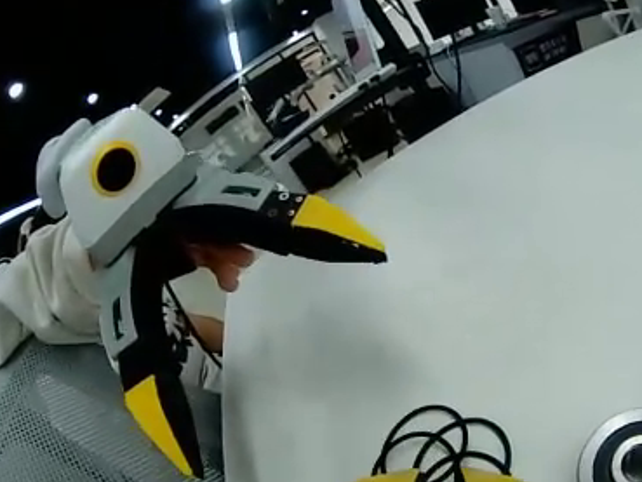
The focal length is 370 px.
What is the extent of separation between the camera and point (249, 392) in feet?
0.868

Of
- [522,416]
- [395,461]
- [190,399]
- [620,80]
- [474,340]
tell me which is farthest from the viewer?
[620,80]

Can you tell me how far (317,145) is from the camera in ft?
12.655

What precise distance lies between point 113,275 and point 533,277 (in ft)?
0.770

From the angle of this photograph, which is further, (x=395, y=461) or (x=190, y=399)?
(x=190, y=399)

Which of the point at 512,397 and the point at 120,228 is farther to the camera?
the point at 120,228

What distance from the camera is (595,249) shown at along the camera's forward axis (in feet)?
0.510

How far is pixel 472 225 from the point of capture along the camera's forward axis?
251 millimetres

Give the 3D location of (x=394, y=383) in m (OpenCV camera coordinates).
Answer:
(0.036, 0.074, 0.178)

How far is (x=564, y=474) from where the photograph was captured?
3.39 inches

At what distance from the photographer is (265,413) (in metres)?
0.232

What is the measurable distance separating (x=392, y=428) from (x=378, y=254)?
3.25 inches

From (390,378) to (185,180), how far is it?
0.160 m

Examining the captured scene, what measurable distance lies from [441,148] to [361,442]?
37.3cm

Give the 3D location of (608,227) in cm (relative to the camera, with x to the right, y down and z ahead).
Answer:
(15.8, -1.4, 16.1)

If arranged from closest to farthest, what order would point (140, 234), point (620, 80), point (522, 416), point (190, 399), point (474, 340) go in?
point (522, 416) < point (474, 340) < point (140, 234) < point (190, 399) < point (620, 80)

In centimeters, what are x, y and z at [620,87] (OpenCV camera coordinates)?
(32.3, -20.1, 29.9)

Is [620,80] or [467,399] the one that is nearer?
[467,399]

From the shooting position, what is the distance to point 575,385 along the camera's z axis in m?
0.110

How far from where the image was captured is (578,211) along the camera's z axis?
18.8 cm

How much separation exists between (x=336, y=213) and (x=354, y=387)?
3.84 inches

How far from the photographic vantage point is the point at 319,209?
0.587 ft

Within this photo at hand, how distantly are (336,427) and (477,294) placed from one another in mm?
108
